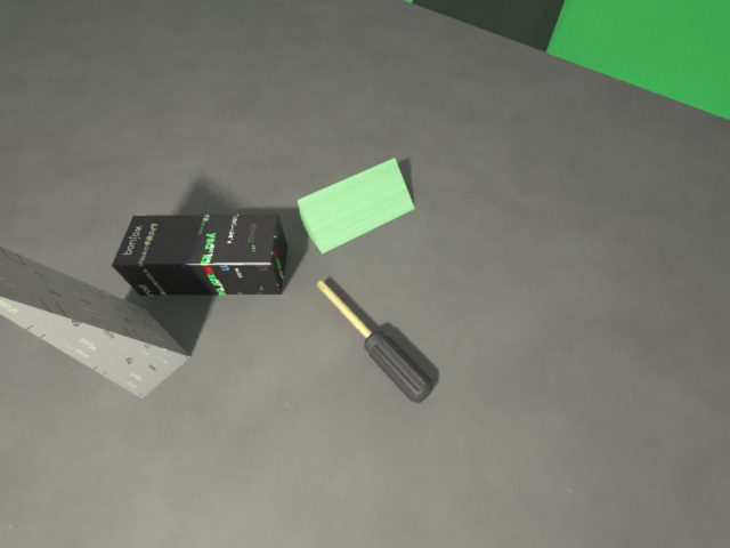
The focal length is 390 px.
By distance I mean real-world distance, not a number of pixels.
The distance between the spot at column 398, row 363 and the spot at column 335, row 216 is 160 millimeters.
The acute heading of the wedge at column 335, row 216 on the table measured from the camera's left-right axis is 32 degrees.
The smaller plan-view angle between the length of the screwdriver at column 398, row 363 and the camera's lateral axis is 49 degrees.
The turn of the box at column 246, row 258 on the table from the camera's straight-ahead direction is 90 degrees.
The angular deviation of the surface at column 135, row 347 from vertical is 0 degrees.
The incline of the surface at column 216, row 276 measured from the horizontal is 90 degrees.
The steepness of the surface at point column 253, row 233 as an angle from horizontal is 0 degrees.
